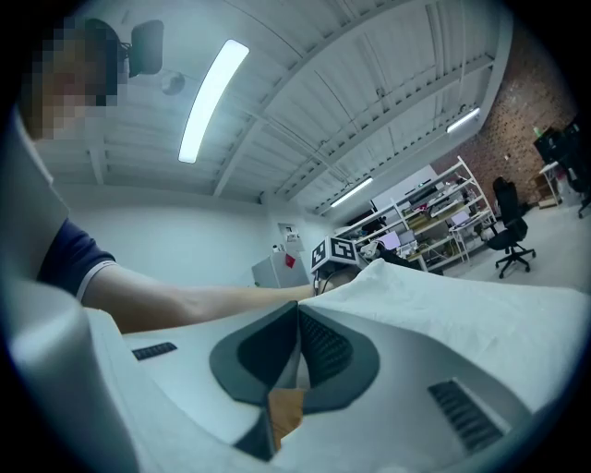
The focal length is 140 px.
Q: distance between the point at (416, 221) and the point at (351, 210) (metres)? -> 1.93
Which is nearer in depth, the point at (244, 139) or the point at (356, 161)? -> point at (244, 139)
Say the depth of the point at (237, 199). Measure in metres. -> 2.33
